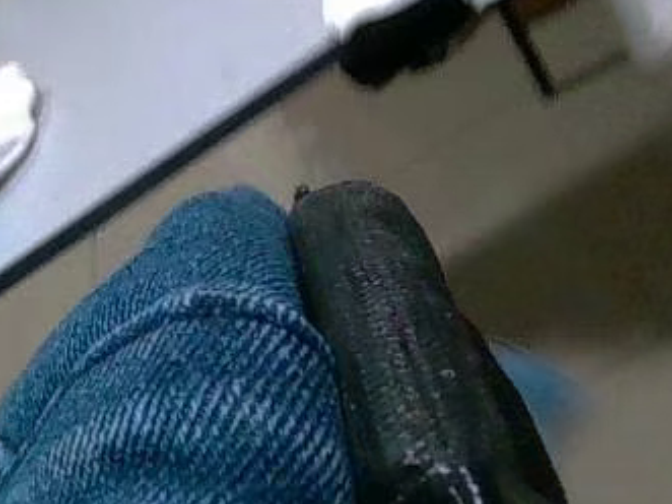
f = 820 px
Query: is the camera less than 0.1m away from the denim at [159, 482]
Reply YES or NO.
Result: YES
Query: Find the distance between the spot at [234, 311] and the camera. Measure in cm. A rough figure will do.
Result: 7cm
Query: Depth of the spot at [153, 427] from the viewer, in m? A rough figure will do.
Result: 0.06m
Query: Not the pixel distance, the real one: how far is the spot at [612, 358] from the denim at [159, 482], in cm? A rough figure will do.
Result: 105cm
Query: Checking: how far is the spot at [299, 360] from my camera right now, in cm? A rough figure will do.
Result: 7cm
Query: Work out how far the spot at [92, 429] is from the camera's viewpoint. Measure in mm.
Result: 66mm
